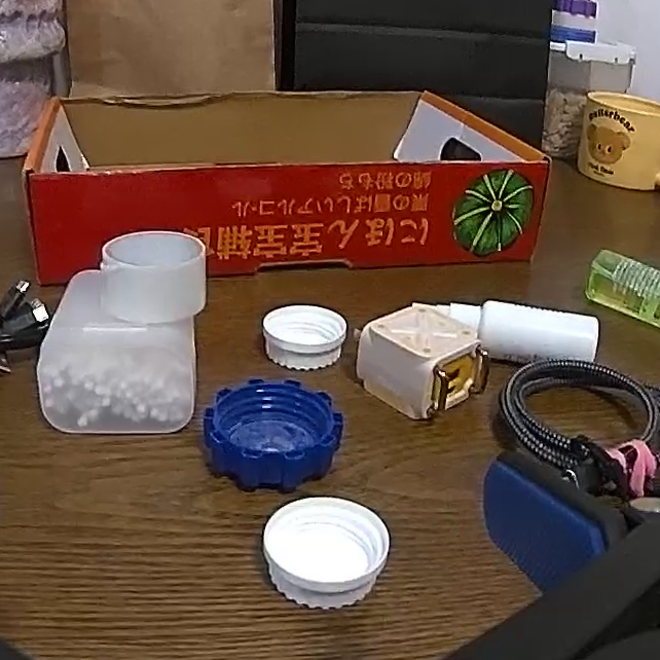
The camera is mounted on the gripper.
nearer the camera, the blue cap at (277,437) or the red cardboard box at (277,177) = The blue cap.
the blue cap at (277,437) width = 5.3 centimeters.
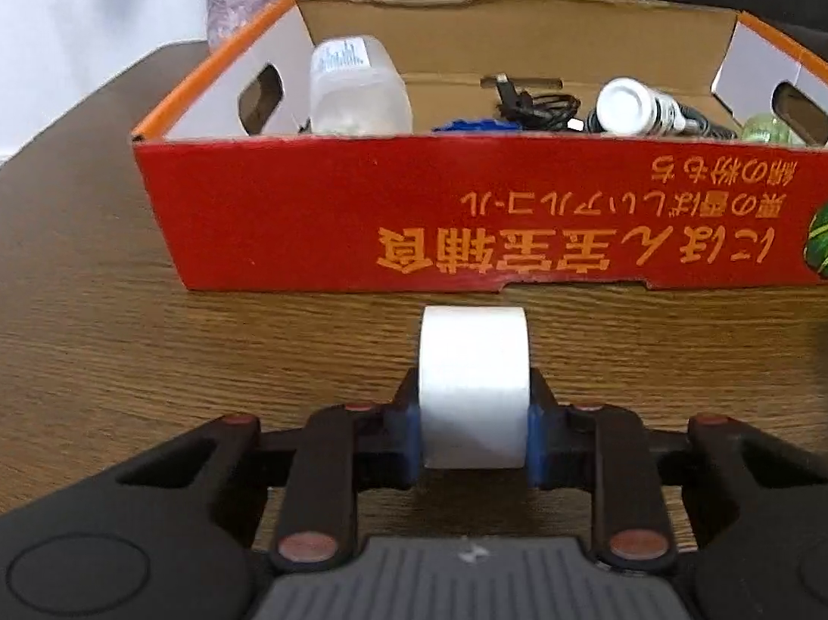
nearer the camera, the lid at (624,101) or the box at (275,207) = The box.
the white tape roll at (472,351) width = 2.5 centimeters.
